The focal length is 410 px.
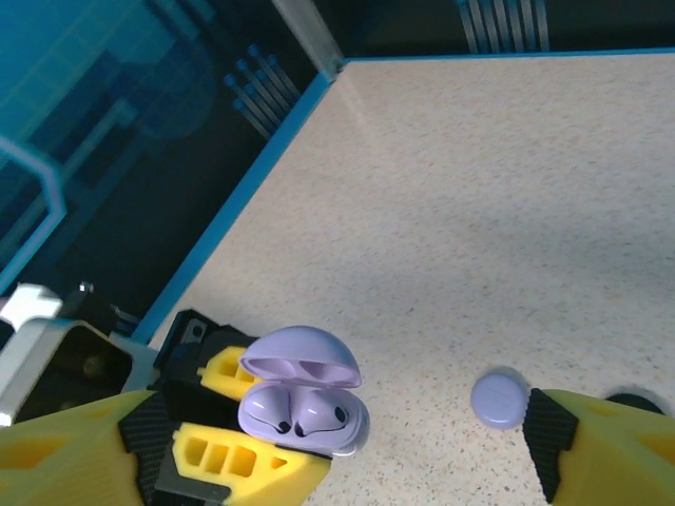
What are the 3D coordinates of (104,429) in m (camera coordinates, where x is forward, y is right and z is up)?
(0.072, -0.041, -0.030)

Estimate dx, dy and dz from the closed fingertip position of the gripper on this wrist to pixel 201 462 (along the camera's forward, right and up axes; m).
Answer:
(0.067, -0.055, -0.046)

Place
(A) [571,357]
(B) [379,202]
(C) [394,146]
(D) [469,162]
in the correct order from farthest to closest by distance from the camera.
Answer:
(C) [394,146] → (B) [379,202] → (D) [469,162] → (A) [571,357]

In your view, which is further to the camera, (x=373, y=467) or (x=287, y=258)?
(x=287, y=258)

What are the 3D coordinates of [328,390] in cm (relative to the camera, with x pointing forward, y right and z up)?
(14.6, -0.4, -4.7)

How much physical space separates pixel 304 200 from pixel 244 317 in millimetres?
209

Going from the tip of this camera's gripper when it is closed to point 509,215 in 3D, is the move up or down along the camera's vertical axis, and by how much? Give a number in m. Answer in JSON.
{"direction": "up", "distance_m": 0.083}

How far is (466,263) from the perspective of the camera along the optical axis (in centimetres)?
47.2

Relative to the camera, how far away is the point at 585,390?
355 millimetres

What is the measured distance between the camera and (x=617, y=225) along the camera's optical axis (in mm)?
410

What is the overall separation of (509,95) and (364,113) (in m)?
0.240

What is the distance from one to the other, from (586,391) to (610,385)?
0.062 ft

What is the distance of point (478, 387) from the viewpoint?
0.381 meters

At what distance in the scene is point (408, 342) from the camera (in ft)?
1.506

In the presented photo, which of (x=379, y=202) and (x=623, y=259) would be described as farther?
(x=379, y=202)

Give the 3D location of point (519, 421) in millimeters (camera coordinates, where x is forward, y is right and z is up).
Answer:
(358, 157, -143)

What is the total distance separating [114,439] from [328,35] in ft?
2.902

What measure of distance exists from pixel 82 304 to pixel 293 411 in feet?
0.321

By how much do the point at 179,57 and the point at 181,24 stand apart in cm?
4.9

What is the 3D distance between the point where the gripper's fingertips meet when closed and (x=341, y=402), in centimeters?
5.6

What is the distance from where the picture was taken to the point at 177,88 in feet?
2.240

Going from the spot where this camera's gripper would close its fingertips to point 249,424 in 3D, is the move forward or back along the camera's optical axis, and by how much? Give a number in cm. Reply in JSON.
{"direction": "forward", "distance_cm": 5.6}

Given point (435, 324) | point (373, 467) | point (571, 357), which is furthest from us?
point (435, 324)

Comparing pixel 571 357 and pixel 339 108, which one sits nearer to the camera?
pixel 571 357

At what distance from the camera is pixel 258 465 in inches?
6.04

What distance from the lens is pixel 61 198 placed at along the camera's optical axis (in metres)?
0.610

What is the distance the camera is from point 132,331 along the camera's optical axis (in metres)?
0.742
